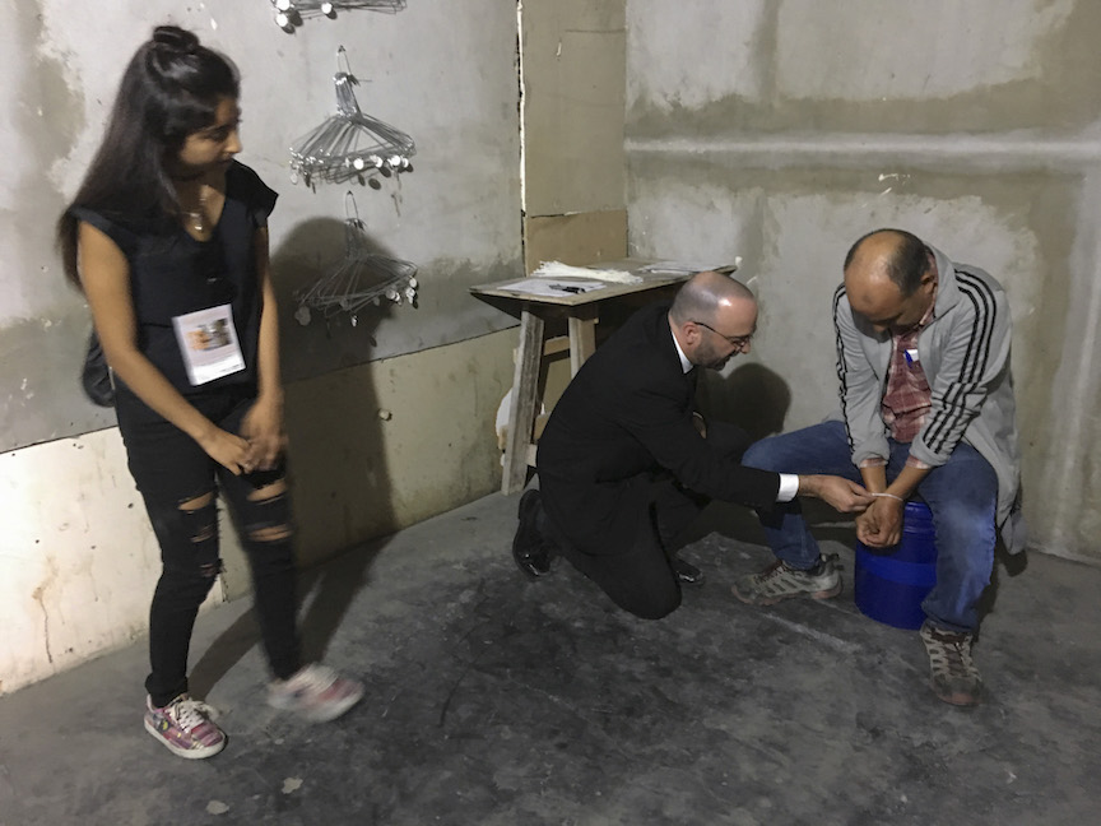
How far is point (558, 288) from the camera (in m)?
2.82
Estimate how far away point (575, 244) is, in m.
3.26
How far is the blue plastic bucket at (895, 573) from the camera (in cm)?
219.7
